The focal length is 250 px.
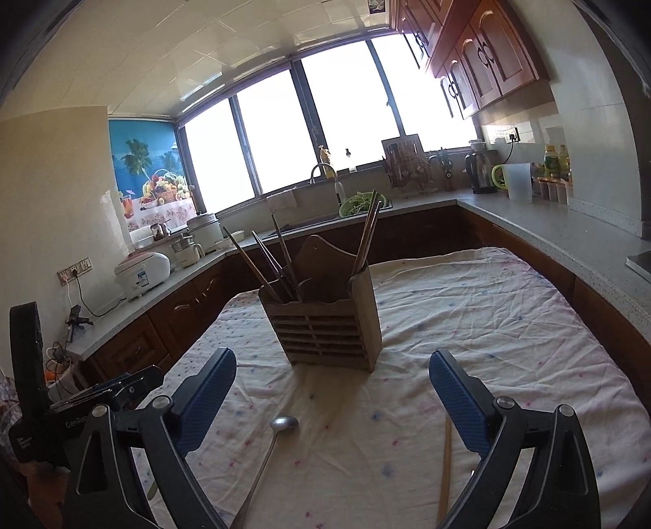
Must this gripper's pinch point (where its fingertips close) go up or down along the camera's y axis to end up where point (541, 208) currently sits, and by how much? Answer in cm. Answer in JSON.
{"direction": "up", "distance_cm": 28.2}

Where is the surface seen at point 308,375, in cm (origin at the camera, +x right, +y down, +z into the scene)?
(-3.4, 14.5, 35.7)

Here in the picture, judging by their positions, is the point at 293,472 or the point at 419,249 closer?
the point at 293,472

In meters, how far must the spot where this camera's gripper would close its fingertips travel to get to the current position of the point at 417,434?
0.18

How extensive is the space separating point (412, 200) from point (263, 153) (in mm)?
1408

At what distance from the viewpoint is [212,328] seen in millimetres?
609

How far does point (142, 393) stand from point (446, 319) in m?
0.42

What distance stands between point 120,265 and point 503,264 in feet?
5.34

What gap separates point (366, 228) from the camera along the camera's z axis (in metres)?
0.30

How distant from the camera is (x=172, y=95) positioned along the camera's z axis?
144.2 centimetres

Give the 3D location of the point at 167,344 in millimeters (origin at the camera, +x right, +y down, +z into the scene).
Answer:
(-796, 318, 1007)

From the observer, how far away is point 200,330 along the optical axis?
1.24 m

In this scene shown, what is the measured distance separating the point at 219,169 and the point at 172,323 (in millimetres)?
1674

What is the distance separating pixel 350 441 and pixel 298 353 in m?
0.17

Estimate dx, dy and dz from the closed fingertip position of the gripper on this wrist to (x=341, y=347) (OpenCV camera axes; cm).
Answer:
(1.4, 5.6, 20.4)

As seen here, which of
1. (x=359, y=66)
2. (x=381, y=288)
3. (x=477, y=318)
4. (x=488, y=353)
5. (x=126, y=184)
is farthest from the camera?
(x=359, y=66)

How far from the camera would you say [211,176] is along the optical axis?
2.14m

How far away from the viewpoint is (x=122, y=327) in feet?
2.54

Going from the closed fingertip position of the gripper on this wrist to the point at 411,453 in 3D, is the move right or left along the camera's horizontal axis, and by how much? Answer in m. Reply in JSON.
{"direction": "right", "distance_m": 0.080}

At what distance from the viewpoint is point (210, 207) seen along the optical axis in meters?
2.27

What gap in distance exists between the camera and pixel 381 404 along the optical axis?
0.27m

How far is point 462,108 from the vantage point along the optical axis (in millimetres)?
1136

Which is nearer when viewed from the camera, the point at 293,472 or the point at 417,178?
the point at 293,472

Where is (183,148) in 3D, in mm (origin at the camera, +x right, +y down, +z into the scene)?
(-1520, -1349, 1994)

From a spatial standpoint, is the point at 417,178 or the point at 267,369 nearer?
the point at 267,369

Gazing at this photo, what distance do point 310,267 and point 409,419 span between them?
0.25 metres

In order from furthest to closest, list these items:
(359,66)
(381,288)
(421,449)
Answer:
(359,66)
(381,288)
(421,449)
